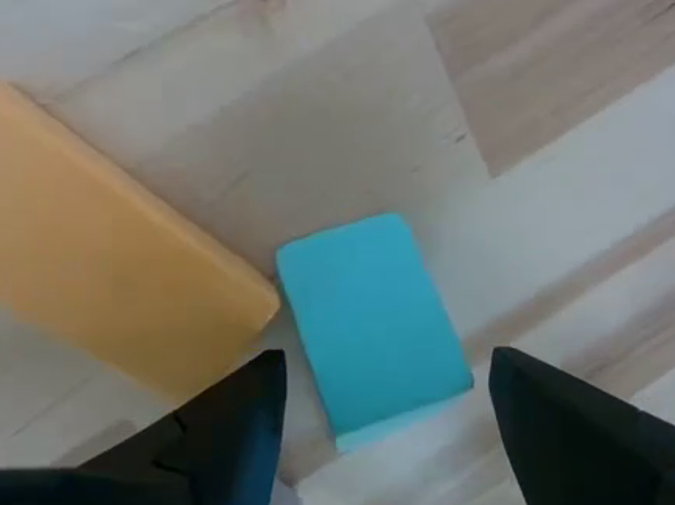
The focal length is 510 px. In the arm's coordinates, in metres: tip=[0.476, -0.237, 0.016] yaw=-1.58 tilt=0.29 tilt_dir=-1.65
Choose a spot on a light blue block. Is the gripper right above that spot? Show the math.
Light blue block: at (378, 336)
Going straight down, the gripper lands at: (387, 373)
Gap right in the image ≈ -0.004 m
Gap up in the image ≈ 0.013 m
Image right, in the arm's axes = (cos(yaw), sin(yaw)) = (cos(-1.58), sin(-1.58)) = (-0.009, -1.000)
Image up, in the arm's axes = (-sin(yaw), cos(yaw)) = (1.000, -0.009)
Move = gap right * image right + gap up * image up = -0.004 * (-0.009, -1.000) + 0.013 * (1.000, -0.009) = (0.013, 0.004) m
Target = tip + move = (0.476, -0.237) + (0.013, 0.004) = (0.489, -0.233) m
Distance to move = sqrt(0.013^2 + 0.004^2) = 0.014 m
Lined up (within 0.02 m)? 0.014 < 0.02, so yes
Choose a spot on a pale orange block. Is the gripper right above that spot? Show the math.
Pale orange block: at (10, 207)
Going straight down, the gripper lands at: (387, 373)
Gap right in the image ≈ -0.064 m
Gap up in the image ≈ 0.041 m
Image right, in the arm's axes = (cos(yaw), sin(yaw)) = (cos(-1.58), sin(-1.58)) = (-0.009, -1.000)
Image up, in the arm's axes = (-sin(yaw), cos(yaw)) = (1.000, -0.009)
Move = gap right * image right + gap up * image up = -0.064 * (-0.009, -1.000) + 0.041 * (1.000, -0.009) = (0.042, 0.064) m
Target = tip + move = (0.476, -0.237) + (0.042, 0.064) = (0.518, -0.173) m
Distance to move = sqrt(0.042^2 + 0.064^2) = 0.077 m
Lined up (within 0.02 m)? 0.077 >= 0.02, so no
